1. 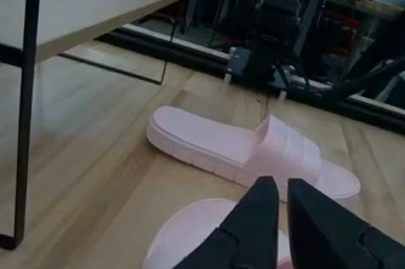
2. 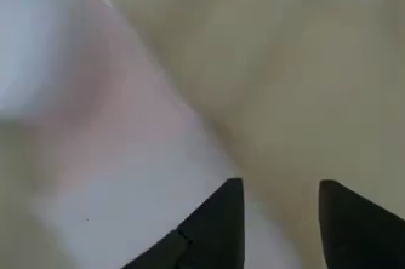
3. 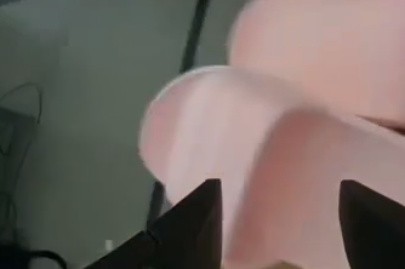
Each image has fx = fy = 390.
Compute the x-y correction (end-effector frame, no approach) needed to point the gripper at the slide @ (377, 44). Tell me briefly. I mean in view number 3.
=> Slide 55 mm right and 30 mm up.
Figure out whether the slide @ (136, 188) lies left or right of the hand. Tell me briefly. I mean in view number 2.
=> Left!
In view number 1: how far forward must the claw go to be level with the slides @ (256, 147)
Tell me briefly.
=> The slides @ (256, 147): 302 mm.
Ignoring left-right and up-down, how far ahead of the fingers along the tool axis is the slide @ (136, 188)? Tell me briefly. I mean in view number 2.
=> Looks like 119 mm.
